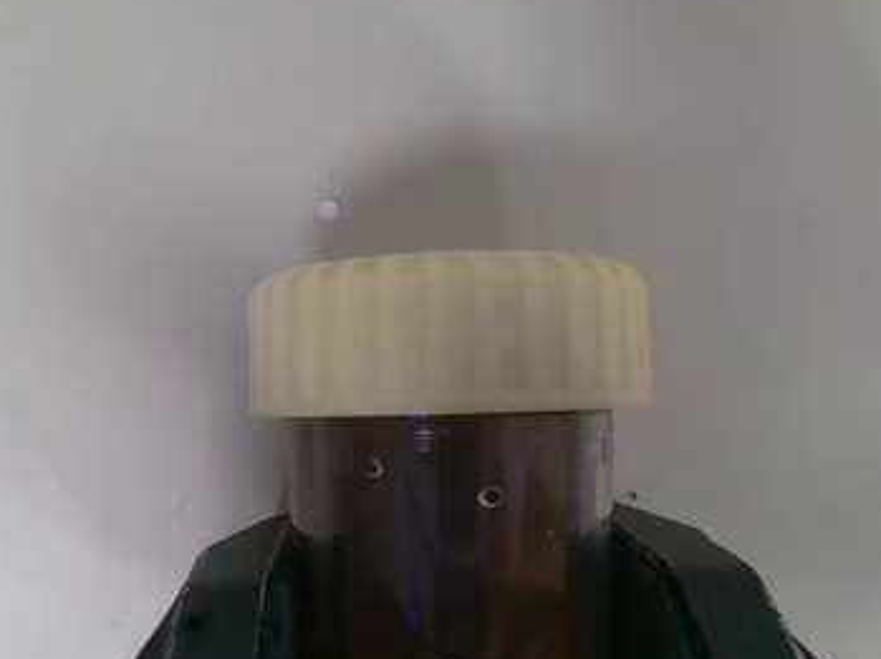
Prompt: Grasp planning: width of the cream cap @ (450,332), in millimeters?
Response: 12 millimeters

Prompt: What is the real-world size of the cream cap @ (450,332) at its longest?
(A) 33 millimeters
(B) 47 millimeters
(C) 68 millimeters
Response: A

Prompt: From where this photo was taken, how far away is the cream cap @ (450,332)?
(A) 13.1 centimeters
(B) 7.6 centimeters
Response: B

